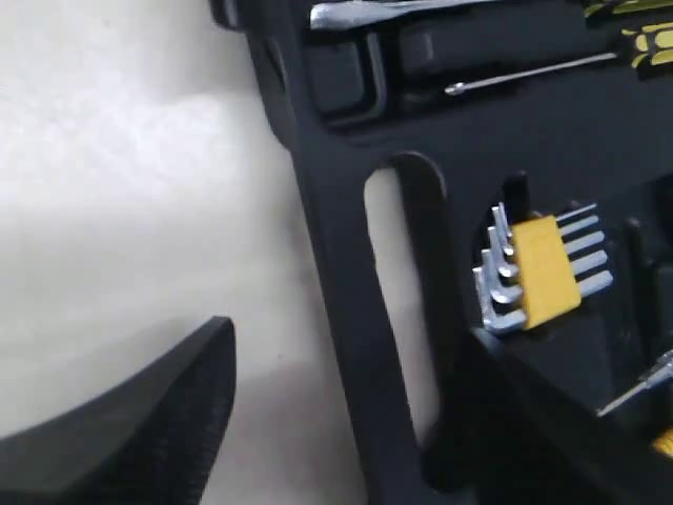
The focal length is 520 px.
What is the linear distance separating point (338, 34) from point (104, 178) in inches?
2.86

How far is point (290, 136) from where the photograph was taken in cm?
12.6

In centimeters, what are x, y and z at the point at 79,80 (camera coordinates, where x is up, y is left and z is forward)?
(3.7, 6.2, 12.6)

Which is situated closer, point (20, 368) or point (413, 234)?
point (20, 368)

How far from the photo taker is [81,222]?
0.13m

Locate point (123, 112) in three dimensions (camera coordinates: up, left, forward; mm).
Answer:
(30, 53, 130)

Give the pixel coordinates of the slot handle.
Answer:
[391,296]

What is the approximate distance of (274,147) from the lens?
14.6cm

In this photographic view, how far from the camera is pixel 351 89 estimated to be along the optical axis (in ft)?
0.48

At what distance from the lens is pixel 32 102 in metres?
0.12

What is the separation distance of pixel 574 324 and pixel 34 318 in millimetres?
159

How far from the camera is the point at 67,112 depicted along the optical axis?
126 mm

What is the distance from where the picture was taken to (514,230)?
160mm

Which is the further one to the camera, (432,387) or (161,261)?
(432,387)

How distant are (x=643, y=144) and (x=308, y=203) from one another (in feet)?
0.43

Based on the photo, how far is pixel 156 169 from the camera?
13.4 centimetres

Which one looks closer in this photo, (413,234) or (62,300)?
(62,300)
